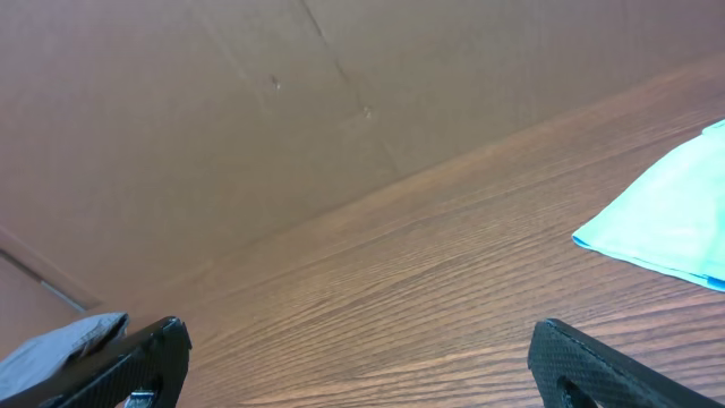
The light-blue garment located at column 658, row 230 is positioned to the gripper's right.
